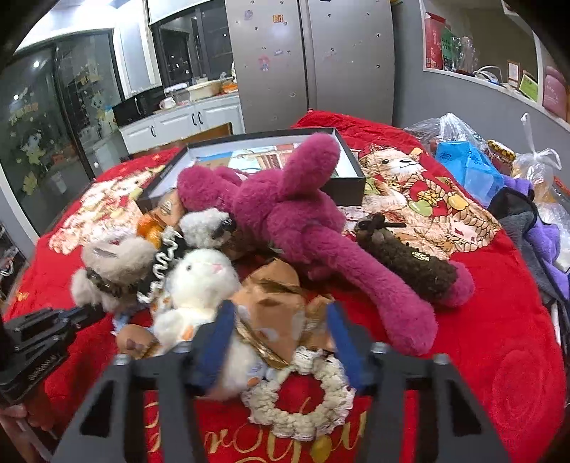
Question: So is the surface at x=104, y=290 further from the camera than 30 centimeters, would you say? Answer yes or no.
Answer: No.

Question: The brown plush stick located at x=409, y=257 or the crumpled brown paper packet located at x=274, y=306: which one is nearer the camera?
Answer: crumpled brown paper packet

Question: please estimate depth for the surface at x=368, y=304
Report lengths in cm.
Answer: 16.2

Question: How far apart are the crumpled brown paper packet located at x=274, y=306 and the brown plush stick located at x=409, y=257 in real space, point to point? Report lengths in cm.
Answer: 10.4

